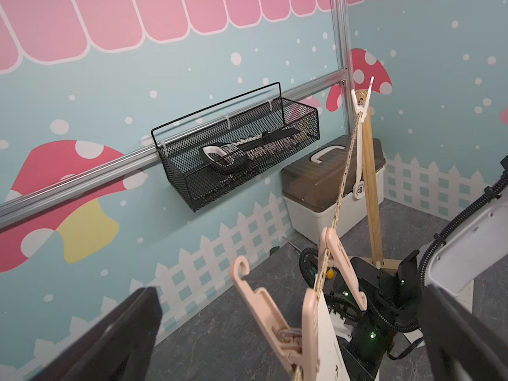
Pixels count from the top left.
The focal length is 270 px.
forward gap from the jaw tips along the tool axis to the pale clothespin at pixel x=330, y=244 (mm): 91
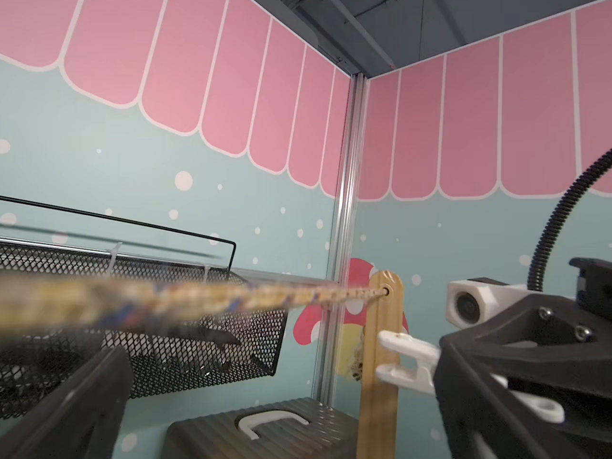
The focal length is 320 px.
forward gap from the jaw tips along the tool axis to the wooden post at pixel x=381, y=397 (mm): 78
